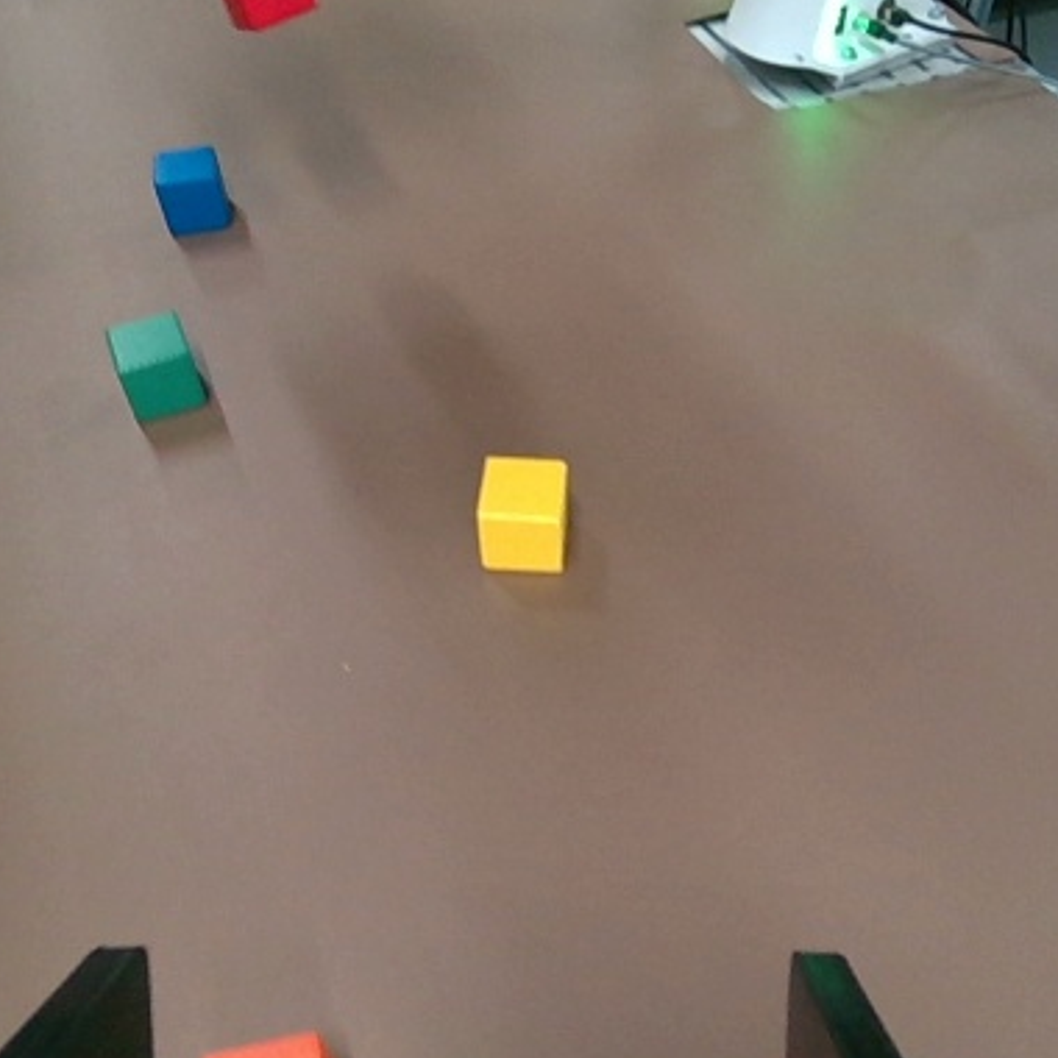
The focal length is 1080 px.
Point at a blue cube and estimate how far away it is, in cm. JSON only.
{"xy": [190, 185], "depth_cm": 85.8}
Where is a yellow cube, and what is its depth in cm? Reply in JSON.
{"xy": [524, 485], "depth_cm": 64.5}
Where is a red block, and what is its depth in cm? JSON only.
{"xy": [260, 4], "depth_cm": 73.9}
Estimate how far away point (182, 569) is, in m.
0.675
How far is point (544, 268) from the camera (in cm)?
86.6
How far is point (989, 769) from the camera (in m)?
0.576
